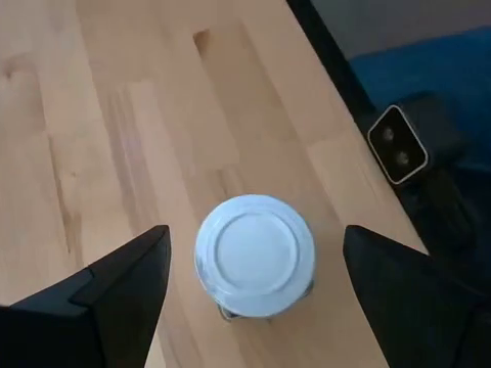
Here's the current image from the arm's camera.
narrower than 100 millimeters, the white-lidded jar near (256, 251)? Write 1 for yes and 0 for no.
1
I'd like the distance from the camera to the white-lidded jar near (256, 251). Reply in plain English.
116 millimeters or so.
